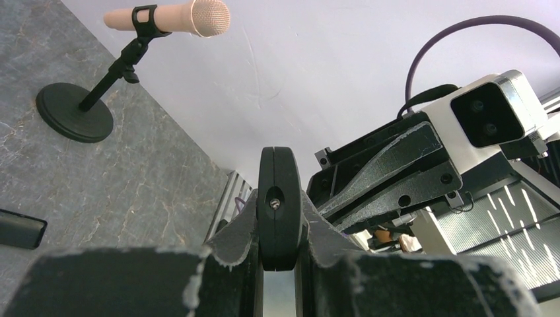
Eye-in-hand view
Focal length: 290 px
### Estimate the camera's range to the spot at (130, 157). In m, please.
0.542m

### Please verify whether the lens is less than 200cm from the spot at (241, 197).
yes

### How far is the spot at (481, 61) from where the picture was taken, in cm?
67.4cm

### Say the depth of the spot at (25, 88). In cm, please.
43.7cm

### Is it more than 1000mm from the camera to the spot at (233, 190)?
no

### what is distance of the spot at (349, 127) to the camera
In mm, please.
767mm

